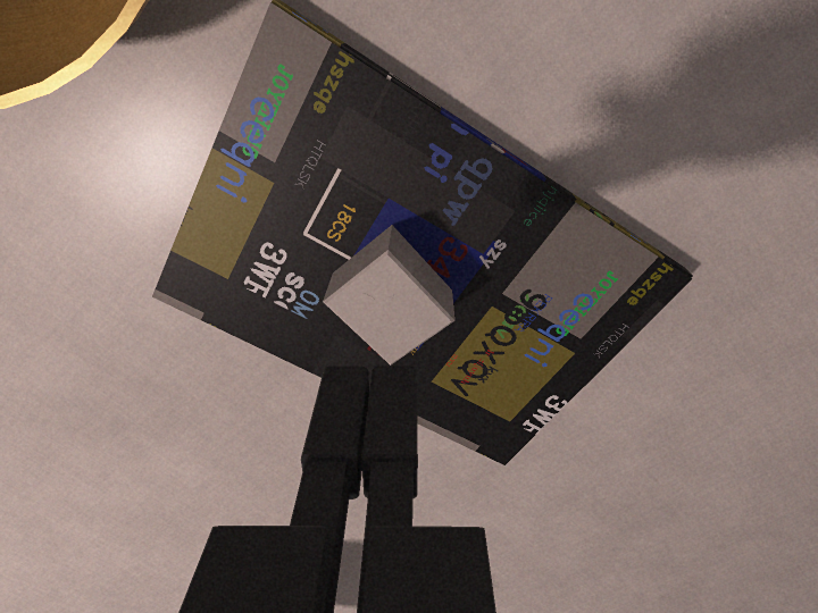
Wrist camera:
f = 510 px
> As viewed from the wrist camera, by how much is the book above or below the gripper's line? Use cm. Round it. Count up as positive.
2
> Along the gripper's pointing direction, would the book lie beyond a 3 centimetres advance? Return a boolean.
true
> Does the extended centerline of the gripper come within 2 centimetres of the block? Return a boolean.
true
